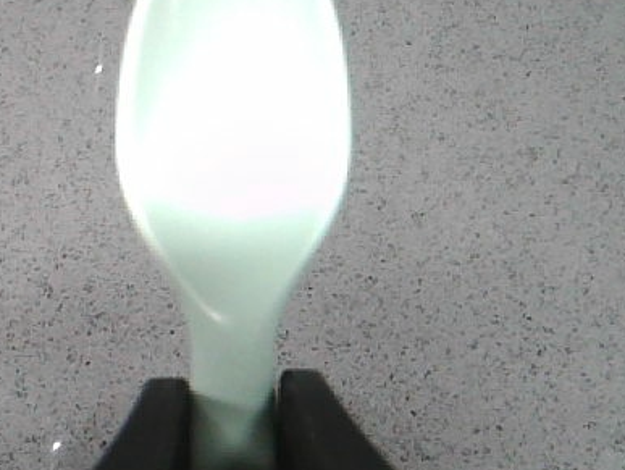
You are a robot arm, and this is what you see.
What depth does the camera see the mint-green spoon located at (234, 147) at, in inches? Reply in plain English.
Seen from the camera, the mint-green spoon located at (234, 147) lies at a depth of 6.2 inches.
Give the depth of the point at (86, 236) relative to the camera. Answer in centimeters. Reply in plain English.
Along the camera's viewing axis, the point at (86, 236) is 40.0 centimeters out.
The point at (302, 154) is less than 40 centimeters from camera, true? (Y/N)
Y
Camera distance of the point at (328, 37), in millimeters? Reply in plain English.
The point at (328, 37) lies at roughly 130 millimeters from the camera.
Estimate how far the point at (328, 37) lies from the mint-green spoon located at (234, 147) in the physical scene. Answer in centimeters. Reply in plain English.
Between the mint-green spoon located at (234, 147) and the point at (328, 37), the distance is 3.5 centimeters.
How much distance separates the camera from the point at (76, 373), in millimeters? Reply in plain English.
The camera sees the point at (76, 373) at a depth of 376 millimeters.
